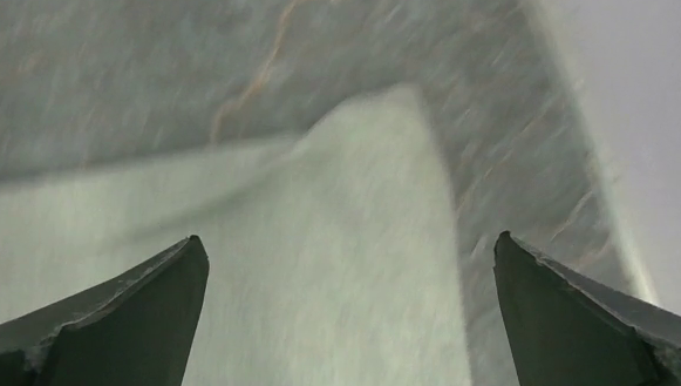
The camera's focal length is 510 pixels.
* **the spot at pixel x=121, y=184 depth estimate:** 364 mm.
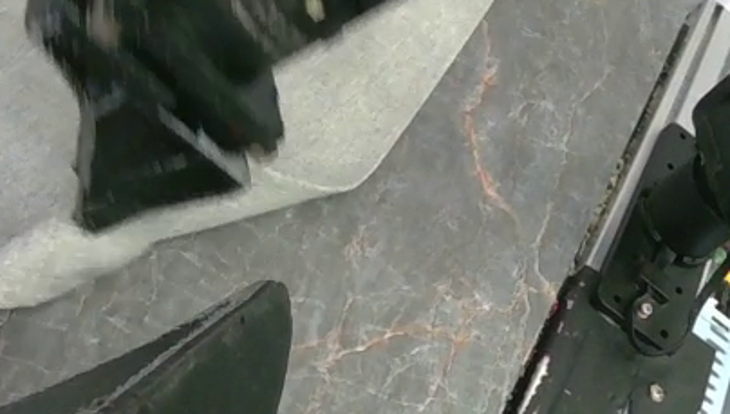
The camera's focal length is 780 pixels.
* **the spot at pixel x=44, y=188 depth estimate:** 413 mm.
